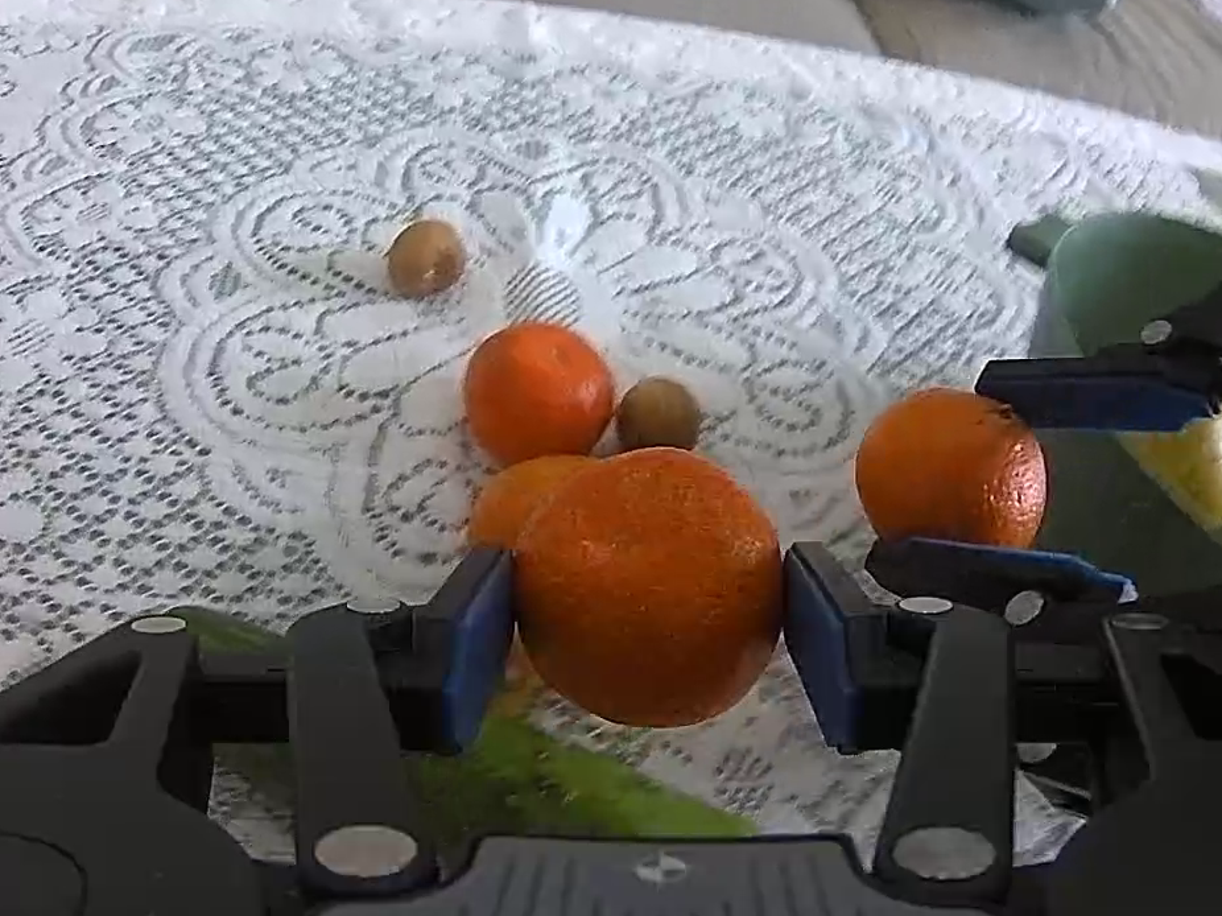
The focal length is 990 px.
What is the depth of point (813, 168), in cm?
47.5
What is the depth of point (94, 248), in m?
0.314
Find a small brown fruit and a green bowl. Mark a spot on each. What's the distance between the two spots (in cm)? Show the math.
Small brown fruit: pixel (656, 417), depth ≈ 28.9 cm
Green bowl: pixel (1126, 268), depth ≈ 33.1 cm
Difference across the image ≈ 17.7 cm
Depth difference = 33.1 - 28.9 = 4.2 cm
Distance = √(difference across the image² + depth difference²) = √(17.7² + 4.2²) = 18.2 cm
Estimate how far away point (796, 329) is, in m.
0.369
